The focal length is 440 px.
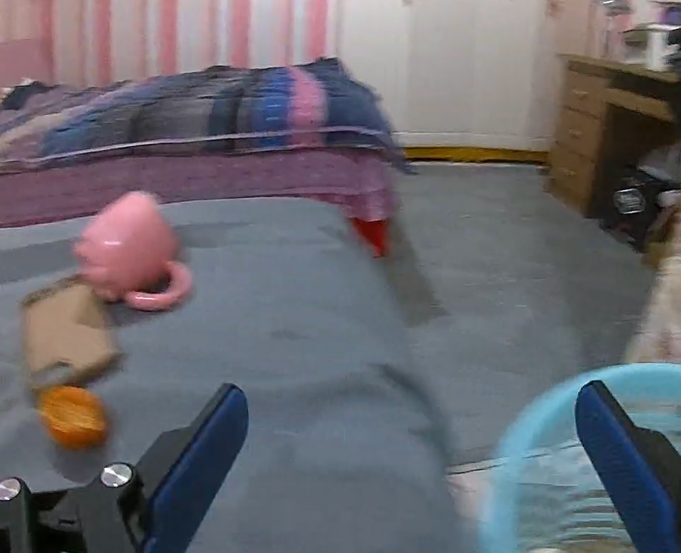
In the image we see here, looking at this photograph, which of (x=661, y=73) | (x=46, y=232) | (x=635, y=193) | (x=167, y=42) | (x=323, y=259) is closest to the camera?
(x=323, y=259)

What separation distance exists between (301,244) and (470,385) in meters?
0.682

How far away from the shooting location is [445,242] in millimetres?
1555

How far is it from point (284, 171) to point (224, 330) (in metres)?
0.826

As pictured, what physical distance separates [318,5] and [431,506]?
9.910 feet

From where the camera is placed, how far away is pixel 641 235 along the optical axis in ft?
4.698

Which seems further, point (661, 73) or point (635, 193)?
point (635, 193)

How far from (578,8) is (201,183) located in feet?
8.103

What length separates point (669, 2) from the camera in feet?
3.989

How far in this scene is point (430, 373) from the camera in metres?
0.969

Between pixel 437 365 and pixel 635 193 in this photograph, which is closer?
pixel 437 365

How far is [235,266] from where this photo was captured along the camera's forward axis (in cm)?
36.4

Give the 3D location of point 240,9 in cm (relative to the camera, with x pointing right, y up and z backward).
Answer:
(-73.5, 175.8, -248.7)

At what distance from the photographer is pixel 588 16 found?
2049 millimetres

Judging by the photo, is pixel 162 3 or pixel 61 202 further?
pixel 162 3

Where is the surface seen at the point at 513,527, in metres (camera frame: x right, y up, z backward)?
(0.069, -0.109, -0.154)

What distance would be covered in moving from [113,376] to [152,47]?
10.024ft

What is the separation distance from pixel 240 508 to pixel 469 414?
0.767 metres

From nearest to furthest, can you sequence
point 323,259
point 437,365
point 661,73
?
point 323,259 < point 437,365 < point 661,73

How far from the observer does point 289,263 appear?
0.366 meters

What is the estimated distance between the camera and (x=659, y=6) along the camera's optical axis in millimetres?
1311

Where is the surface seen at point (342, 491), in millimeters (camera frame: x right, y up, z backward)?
(-2, -101, -188)

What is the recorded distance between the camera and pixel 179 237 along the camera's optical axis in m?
0.403
